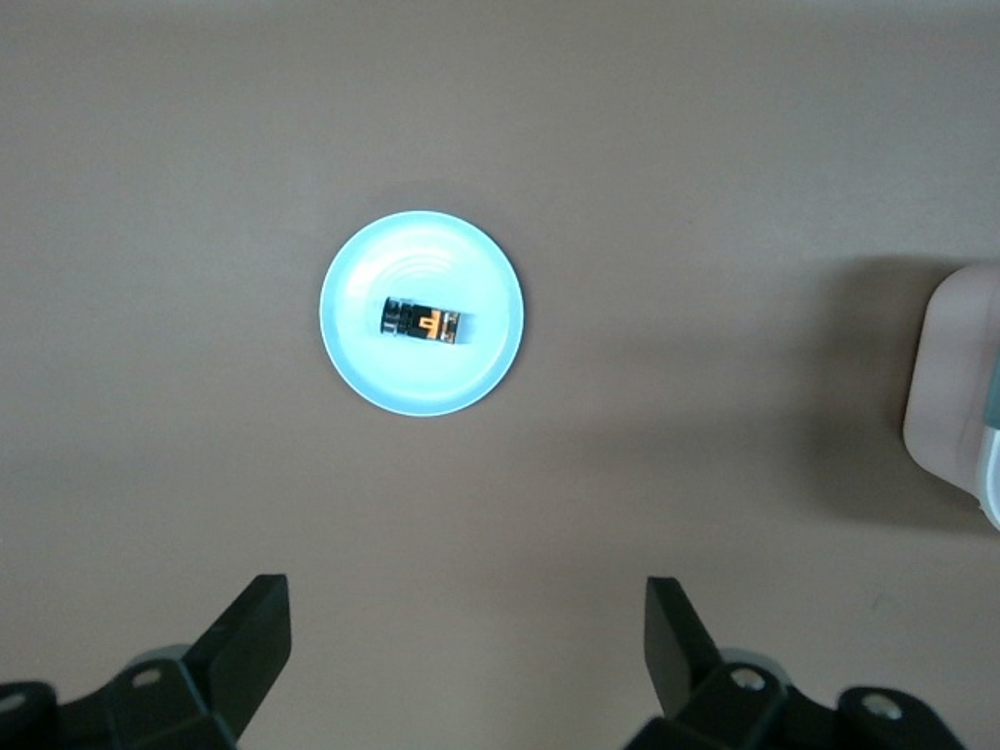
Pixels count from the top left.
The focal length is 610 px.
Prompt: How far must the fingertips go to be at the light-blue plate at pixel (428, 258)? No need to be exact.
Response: My estimate: 0.43 m.

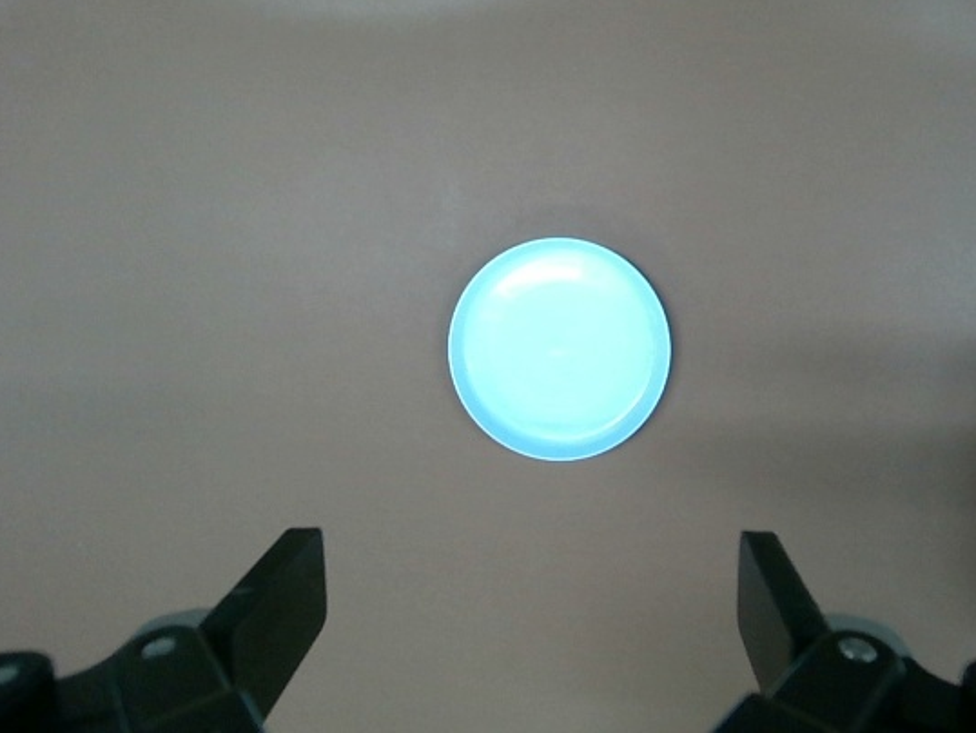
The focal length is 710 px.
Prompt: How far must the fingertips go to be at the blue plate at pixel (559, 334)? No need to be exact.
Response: My estimate: 0.43 m.

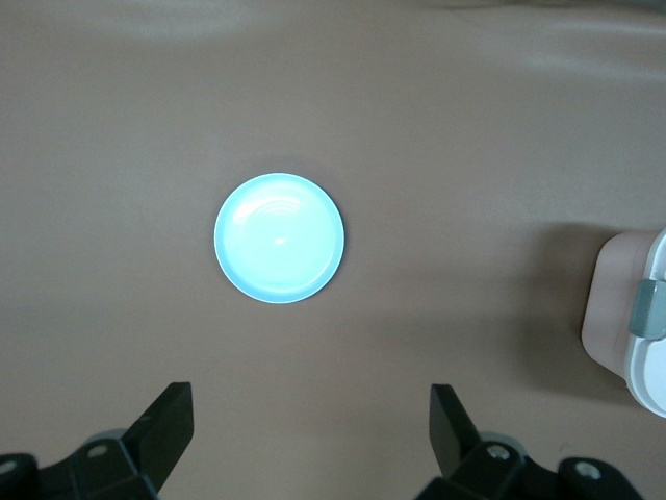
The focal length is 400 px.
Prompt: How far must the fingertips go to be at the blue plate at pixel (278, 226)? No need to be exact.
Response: My estimate: 0.44 m.

